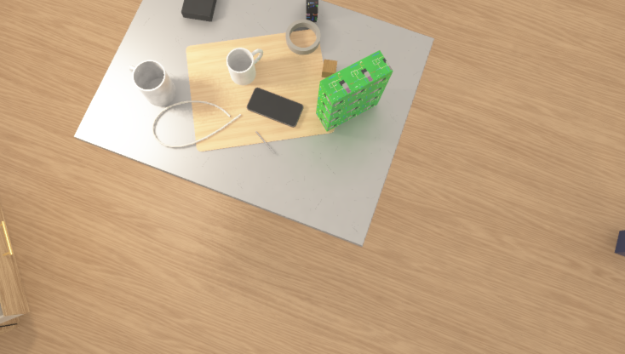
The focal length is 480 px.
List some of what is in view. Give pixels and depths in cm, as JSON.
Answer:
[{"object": "box", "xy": [312, 2], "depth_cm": 127.9}, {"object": "mug", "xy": [241, 64], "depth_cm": 131.8}]

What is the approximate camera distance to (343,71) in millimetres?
1093

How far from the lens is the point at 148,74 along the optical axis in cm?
126.4

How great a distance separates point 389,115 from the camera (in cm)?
130.9

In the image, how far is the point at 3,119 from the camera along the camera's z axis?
7.077ft

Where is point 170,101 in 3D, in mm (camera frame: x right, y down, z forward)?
(-387, -206, 1294)

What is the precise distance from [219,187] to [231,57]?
347 mm

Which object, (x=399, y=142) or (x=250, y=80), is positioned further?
(x=399, y=142)

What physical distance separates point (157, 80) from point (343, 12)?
0.557 meters

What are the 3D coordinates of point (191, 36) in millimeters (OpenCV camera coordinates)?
(-342, -398, 1338)

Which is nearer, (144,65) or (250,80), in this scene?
(144,65)

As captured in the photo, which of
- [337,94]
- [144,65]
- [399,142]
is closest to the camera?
[337,94]

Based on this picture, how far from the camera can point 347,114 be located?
4.066 ft

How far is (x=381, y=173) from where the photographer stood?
1.275 m

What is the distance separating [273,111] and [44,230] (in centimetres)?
137.9

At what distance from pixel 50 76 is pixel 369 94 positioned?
1.737 m

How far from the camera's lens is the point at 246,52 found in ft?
4.114

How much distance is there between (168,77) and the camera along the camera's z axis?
122.3 cm
